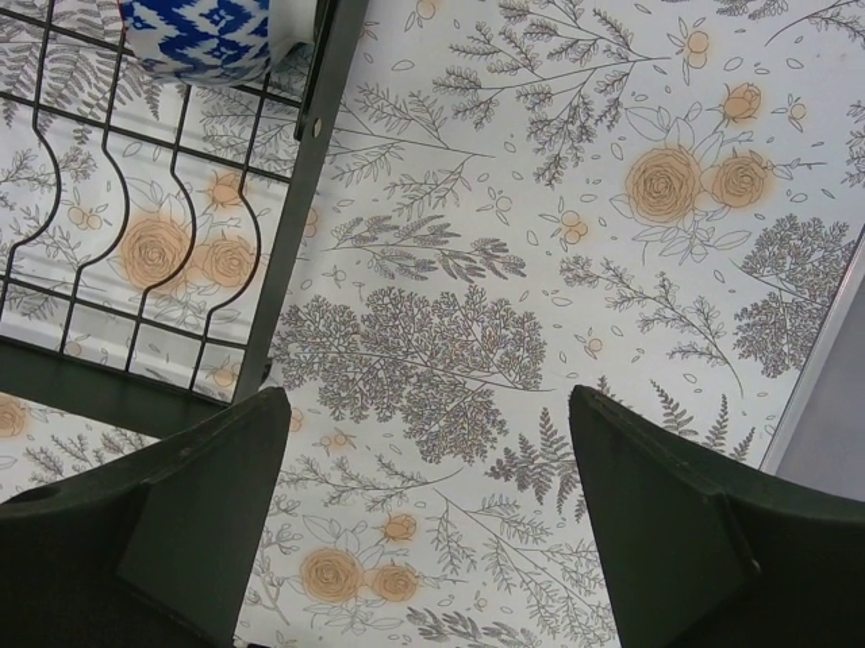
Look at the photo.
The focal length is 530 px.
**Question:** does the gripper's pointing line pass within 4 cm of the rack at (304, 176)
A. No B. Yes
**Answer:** A. No

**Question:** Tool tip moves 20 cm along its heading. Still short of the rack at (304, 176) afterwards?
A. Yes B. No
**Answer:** B. No

